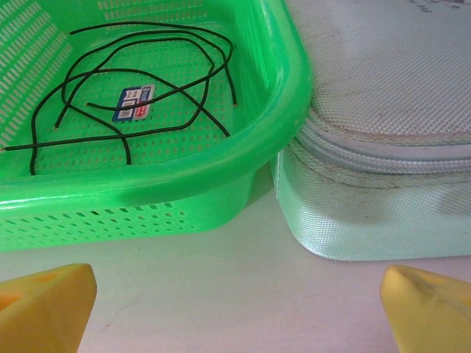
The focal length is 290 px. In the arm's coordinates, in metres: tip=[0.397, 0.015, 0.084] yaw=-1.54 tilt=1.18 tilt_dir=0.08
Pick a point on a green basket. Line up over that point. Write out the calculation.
Green basket: at (221, 165)
Spot straight below the gripper: (252, 333)
Offset right in the image ≈ -0.003 m
Offset up in the image ≈ 0.029 m
Image right, in the arm's axes = (cos(yaw), sin(yaw)) = (cos(-1.54), sin(-1.54)) = (0.031, -1.000)
Image up, in the arm's axes = (-sin(yaw), cos(yaw)) = (1.000, 0.031)
Move = offset right * image right + offset up * image up = -0.003 * (0.031, -1.000) + 0.029 * (1.000, 0.031) = (0.029, 0.004) m
Target = tip + move = (0.397, 0.015) + (0.029, 0.004) = (0.426, 0.019) m
Length of the move = sqrt(0.029^2 + 0.004^2) = 0.029 m
Lined up to begin with (within 0.02 m)? 0.029 >= 0.02, so no
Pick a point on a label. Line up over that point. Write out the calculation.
Label: at (134, 103)
Spot straight below the gripper: (252, 333)
Offset right in the image ≈ -0.109 m
Offset up in the image ≈ 0.201 m
Image right, in the arm's axes = (cos(yaw), sin(yaw)) = (cos(-1.54), sin(-1.54)) = (0.031, -1.000)
Image up, in the arm's axes = (-sin(yaw), cos(yaw)) = (1.000, 0.031)
Move = offset right * image right + offset up * image up = -0.109 * (0.031, -1.000) + 0.201 * (1.000, 0.031) = (0.198, 0.115) m
Target = tip + move = (0.397, 0.015) + (0.198, 0.115) = (0.595, 0.130) m
Length of the move = sqrt(0.198^2 + 0.115^2) = 0.229 m
Lined up to begin with (within 0.02 m)? 0.229 >= 0.02, so no
